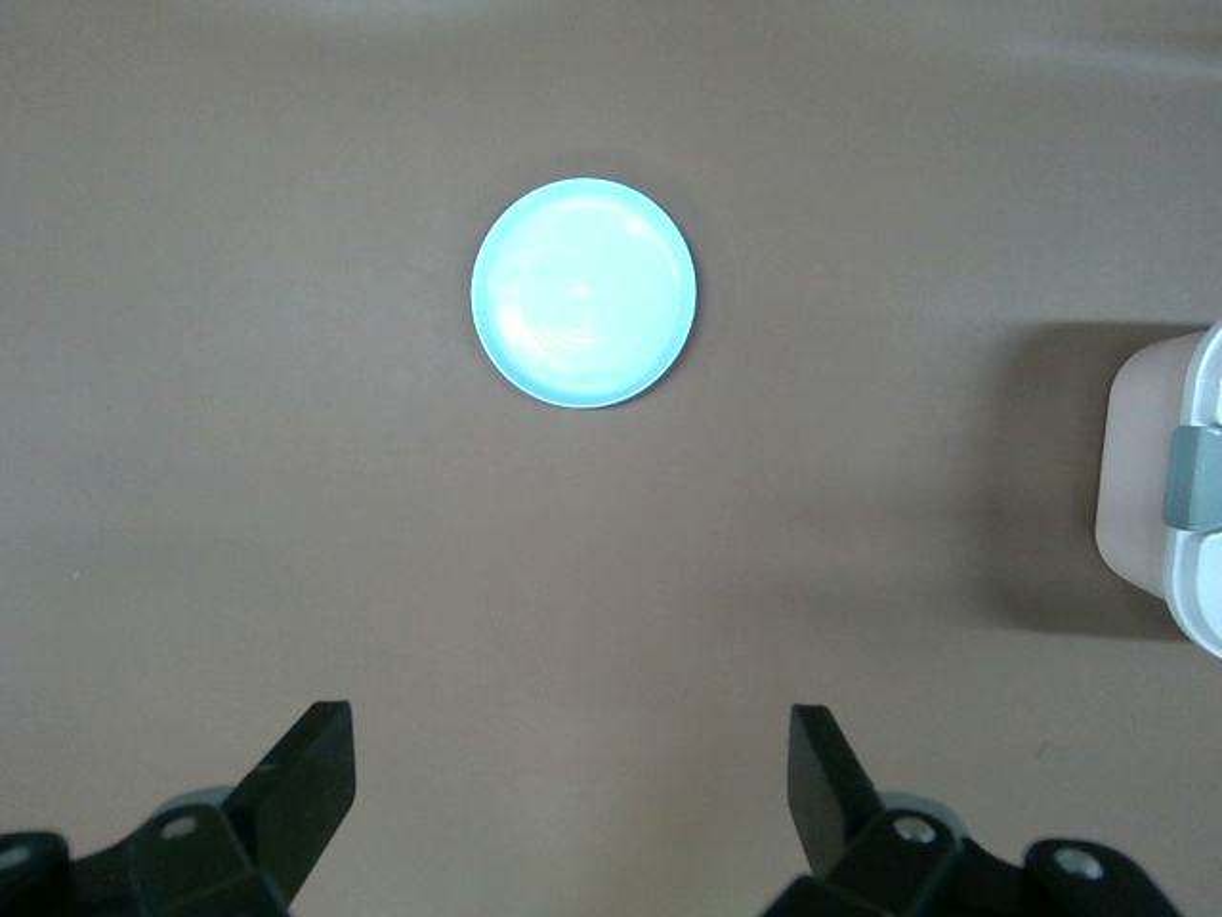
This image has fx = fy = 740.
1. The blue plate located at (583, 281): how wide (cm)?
18.7 cm.
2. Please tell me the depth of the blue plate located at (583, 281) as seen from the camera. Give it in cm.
61.9 cm.
